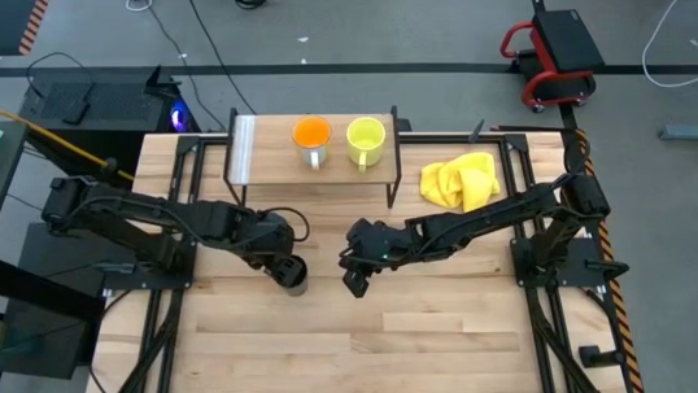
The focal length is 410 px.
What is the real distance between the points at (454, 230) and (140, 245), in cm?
62.9
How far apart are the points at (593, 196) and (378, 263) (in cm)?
39.4
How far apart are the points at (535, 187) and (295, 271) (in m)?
0.463
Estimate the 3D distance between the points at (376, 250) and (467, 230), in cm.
16.1
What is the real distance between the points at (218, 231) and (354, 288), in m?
0.275
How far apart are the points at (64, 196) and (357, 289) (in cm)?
53.0
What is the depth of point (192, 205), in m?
0.701
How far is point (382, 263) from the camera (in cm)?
81.6
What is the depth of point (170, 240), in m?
0.923
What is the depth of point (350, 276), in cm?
78.8
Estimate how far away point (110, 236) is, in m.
0.790
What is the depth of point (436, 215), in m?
0.747
